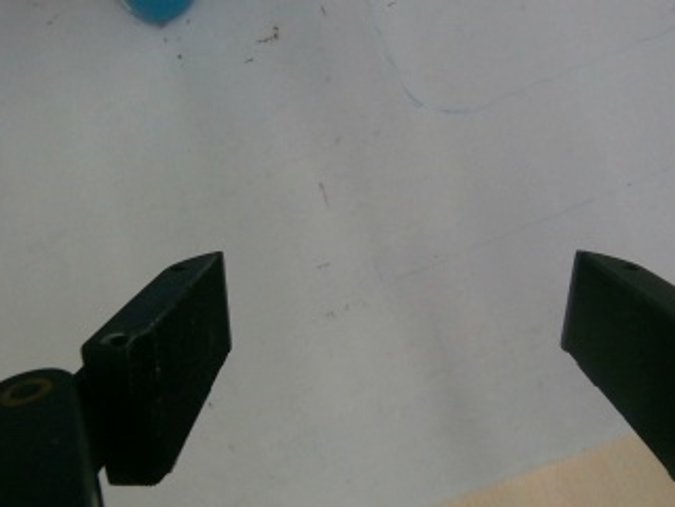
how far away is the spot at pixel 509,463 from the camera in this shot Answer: ~24.3 cm
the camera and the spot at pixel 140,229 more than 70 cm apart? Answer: no
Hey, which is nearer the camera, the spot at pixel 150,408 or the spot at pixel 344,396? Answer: the spot at pixel 150,408
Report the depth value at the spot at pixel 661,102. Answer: ~24.5 cm
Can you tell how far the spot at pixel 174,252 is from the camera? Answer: ~26.5 cm
